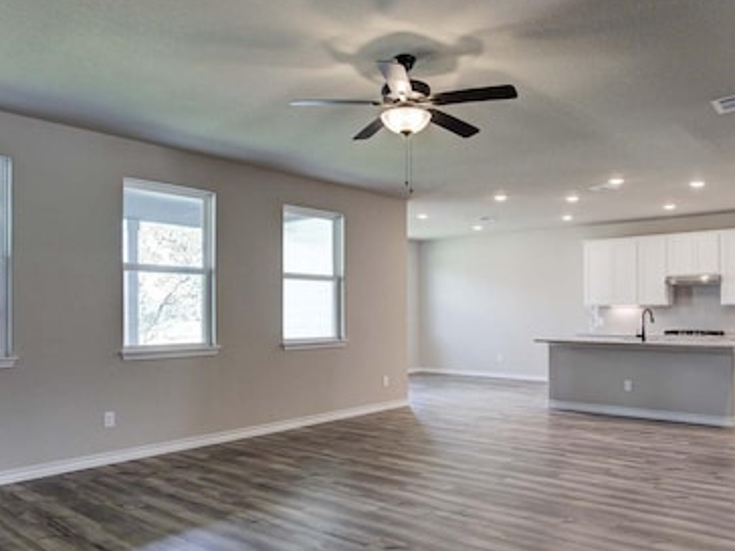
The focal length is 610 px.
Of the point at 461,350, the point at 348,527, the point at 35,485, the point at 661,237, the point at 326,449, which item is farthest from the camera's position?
the point at 461,350

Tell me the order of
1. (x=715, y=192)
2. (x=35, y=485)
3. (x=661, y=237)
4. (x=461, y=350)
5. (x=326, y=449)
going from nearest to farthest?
(x=35, y=485) < (x=326, y=449) < (x=715, y=192) < (x=661, y=237) < (x=461, y=350)

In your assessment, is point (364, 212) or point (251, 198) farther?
point (364, 212)

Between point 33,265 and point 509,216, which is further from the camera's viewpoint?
point 509,216

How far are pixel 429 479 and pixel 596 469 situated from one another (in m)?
1.32

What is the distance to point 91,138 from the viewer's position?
5.29 m

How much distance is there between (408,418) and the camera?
274 inches

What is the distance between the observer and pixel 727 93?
391cm

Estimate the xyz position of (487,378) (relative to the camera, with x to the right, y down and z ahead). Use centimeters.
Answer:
(221, 188, 1093)

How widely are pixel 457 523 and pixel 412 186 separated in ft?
14.9

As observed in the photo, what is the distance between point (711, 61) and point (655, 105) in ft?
2.57

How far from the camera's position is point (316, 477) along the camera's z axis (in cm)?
460

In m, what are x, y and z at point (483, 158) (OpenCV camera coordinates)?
(1.12, -1.11, 5.82)

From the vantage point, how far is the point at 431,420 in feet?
22.3

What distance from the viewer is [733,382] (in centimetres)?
605

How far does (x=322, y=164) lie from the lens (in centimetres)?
626

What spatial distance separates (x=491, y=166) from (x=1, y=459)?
4.81 metres

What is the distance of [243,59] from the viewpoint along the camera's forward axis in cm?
370

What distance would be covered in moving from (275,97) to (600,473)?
3586 millimetres

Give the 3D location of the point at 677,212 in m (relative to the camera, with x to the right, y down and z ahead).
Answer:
(4.61, -0.93, 8.74)

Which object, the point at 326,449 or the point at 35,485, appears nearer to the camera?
the point at 35,485

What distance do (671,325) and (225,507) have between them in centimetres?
752

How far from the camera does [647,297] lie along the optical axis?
29.2 ft
